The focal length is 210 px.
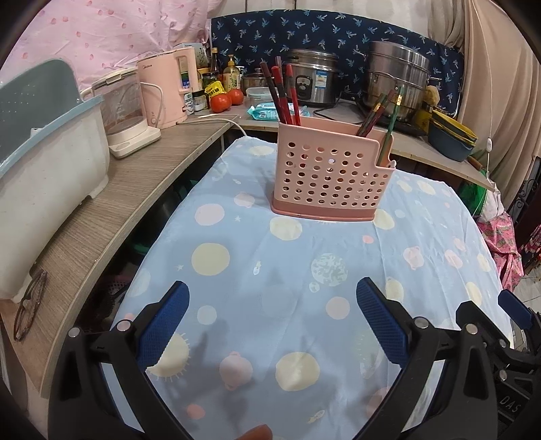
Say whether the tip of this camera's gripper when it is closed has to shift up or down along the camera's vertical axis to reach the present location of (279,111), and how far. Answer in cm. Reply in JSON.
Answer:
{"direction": "up", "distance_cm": 16.7}

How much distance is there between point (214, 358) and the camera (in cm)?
17.8

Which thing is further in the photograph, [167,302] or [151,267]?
[151,267]

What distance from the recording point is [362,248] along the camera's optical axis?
0.955 ft

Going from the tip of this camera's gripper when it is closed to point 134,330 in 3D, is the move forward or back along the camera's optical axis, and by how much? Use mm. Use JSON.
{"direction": "back", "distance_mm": 74}

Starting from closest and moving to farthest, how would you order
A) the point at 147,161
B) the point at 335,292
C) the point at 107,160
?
the point at 335,292
the point at 107,160
the point at 147,161

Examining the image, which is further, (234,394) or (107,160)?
(107,160)

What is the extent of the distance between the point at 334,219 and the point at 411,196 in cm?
23.6

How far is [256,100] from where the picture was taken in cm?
68.6

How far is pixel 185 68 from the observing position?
1.505 feet

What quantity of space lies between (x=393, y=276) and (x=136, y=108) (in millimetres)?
768

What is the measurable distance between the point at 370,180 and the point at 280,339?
0.249m

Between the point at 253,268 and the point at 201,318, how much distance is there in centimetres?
9.1

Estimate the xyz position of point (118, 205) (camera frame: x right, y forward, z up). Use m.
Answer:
(-0.252, 0.276, 0.022)

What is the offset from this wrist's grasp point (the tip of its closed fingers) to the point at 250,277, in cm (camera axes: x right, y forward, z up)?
(-2.6, 12.1, -3.7)

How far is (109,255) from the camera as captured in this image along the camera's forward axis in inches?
8.60

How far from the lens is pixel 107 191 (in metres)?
0.305

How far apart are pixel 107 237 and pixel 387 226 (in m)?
0.449

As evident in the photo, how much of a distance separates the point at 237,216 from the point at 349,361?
256 millimetres

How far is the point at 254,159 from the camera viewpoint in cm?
44.9

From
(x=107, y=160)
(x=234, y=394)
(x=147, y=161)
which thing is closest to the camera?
(x=234, y=394)

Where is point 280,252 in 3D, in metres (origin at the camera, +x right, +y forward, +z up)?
(0.013, 0.281, -0.044)

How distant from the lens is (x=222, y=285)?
0.242m

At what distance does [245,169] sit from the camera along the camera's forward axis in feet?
1.368

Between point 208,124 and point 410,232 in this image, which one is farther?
point 208,124

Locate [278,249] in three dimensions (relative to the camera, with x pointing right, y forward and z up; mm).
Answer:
(10, 284, -41)

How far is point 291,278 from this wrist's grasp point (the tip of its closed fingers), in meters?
0.132
